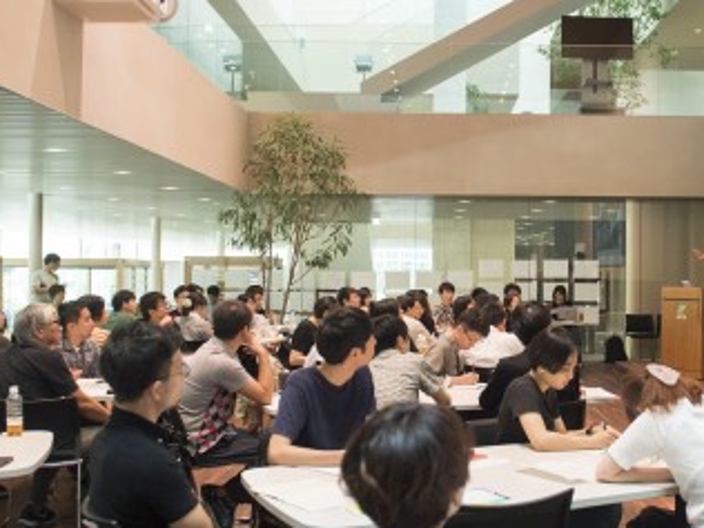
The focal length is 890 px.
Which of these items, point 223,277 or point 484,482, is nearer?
point 484,482

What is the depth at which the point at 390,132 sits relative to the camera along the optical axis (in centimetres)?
1396

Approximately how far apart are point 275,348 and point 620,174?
711cm

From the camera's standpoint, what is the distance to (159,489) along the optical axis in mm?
2541

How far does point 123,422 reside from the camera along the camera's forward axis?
8.84 feet

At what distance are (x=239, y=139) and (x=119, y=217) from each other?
193 inches

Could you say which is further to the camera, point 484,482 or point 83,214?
point 83,214

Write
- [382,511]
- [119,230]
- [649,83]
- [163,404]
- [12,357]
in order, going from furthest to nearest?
[119,230] → [649,83] → [12,357] → [163,404] → [382,511]

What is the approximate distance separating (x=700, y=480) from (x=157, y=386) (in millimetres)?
1774

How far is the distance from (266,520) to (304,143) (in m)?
9.44

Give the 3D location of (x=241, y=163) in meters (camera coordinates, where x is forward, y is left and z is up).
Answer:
(13.49, 1.60, 1.47)

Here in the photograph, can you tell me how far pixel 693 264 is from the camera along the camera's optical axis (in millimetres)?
13769

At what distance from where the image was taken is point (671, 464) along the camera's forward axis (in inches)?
115

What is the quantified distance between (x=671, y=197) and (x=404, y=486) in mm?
13136

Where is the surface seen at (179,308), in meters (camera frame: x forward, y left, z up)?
(10.31, 1.91, -0.51)

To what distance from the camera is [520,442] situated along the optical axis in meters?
3.96

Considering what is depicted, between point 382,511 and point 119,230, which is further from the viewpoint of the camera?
point 119,230

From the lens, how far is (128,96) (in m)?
8.78

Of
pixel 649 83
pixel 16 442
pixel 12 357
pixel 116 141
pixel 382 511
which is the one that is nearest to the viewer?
pixel 382 511

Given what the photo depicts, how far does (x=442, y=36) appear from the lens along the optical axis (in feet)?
45.9

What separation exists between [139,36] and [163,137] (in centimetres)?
116

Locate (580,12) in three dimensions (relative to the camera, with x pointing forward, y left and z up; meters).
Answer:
(15.64, -4.08, 4.50)

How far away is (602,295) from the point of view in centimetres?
1385
